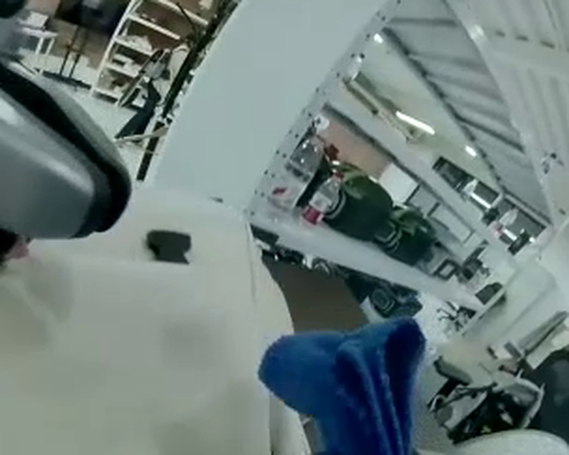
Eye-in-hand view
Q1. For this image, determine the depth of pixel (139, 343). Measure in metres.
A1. around 0.149 m

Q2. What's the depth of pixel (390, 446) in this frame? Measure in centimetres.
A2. around 6.3 cm

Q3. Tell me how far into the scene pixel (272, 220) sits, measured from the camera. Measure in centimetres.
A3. around 90.2 cm

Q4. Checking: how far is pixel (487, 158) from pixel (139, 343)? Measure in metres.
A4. around 2.103 m

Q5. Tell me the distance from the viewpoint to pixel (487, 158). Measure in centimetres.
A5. around 161.3 cm

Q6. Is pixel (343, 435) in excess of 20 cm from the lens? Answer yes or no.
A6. no

